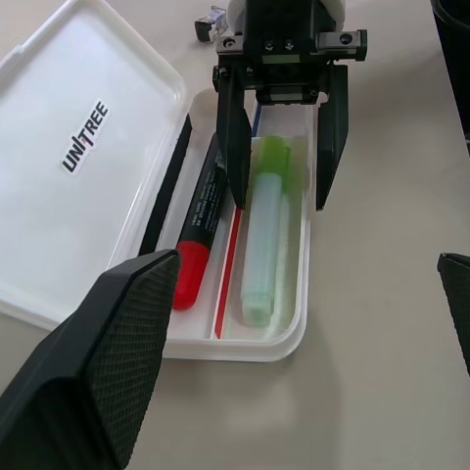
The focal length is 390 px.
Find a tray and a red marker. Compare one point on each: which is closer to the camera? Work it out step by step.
Tray: at (287, 344), depth: about 16.3 cm
Red marker: at (199, 236), depth: about 19.5 cm
Compare the depths: 16.3 < 19.5
Answer: tray
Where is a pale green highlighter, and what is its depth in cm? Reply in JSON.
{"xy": [263, 236], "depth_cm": 20.0}
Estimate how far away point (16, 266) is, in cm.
15.6
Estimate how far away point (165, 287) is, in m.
0.094
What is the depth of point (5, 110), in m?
0.173
